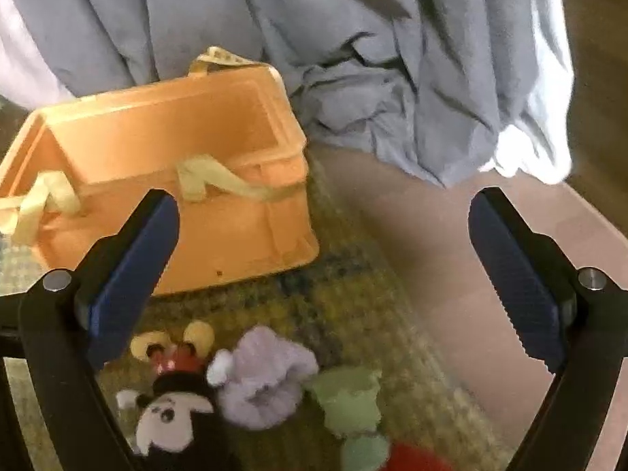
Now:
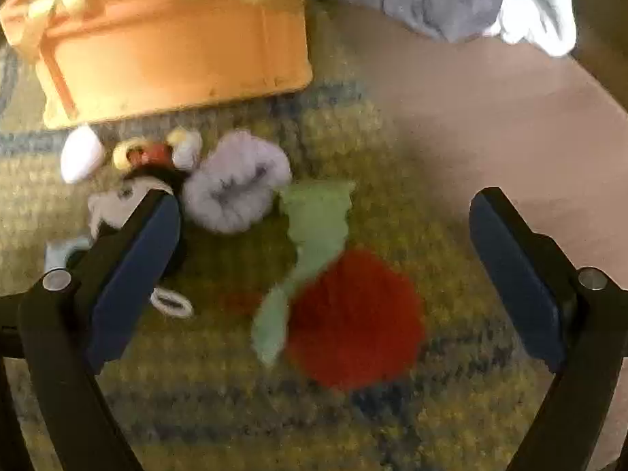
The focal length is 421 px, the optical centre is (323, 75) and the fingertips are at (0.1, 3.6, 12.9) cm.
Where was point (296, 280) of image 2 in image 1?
out of view
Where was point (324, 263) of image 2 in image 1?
[375, 469]
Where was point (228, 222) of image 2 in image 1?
[264, 419]
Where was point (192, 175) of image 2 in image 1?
[225, 387]
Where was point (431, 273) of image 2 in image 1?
[459, 438]
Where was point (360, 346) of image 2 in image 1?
out of view
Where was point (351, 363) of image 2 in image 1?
out of view
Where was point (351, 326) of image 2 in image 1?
out of view
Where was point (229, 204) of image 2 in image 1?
[263, 402]
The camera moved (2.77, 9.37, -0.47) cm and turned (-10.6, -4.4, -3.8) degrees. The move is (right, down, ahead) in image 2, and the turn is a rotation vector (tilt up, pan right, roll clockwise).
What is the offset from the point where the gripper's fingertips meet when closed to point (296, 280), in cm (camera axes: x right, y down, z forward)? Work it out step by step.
In image 1: out of view, so can't triangulate
Depth ≈ 19.3 cm
Right of the camera ≈ -1.3 cm
Down from the camera ≈ 10.3 cm
Offset = (right, down, depth) - fingertips = (-1.3, 10.3, 19.3) - (0.1, 3.6, 12.9) = (-1.4, 6.7, 6.4) cm
Would the fingertips close on that exact spot? no
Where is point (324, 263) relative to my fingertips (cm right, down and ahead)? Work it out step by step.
In image 1: (375, 469)
Lens distortion: too large to triangulate
Depth ≈ 19.4 cm
Right of the camera ≈ 0.1 cm
Down from the camera ≈ 9.3 cm
Offset = (right, down, depth) - fingertips = (0.1, 9.3, 19.4) - (0.1, 3.6, 12.9) = (0.0, 5.7, 6.5) cm
Would the fingertips close on that exact spot? no
